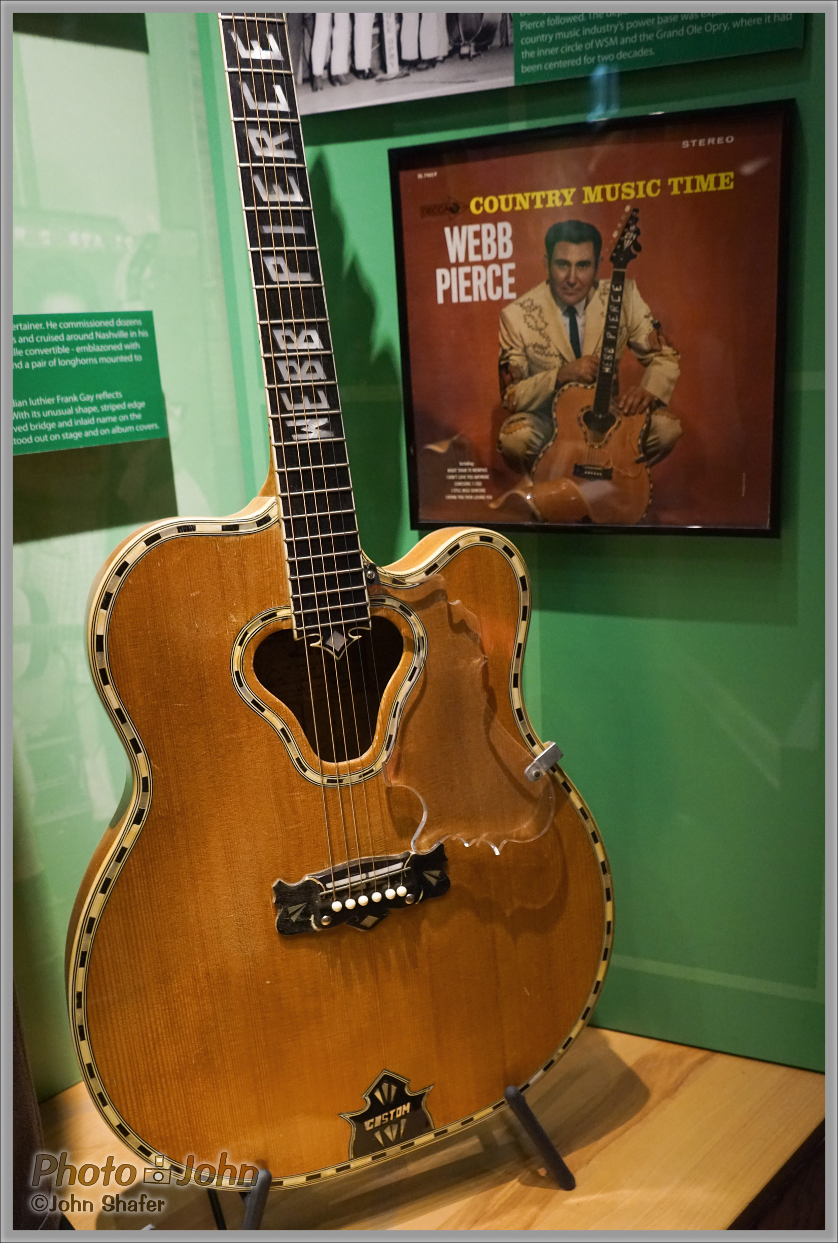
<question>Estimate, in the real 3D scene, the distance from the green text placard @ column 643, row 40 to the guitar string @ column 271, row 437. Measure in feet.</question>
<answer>Around 1.3 ft.</answer>
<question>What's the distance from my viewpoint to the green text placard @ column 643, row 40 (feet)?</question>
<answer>Around 4.2 ft.</answer>
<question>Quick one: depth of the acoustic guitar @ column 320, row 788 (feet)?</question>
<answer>Around 4.0 ft.</answer>
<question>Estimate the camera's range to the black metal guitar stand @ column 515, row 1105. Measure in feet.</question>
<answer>Around 4.3 ft.</answer>
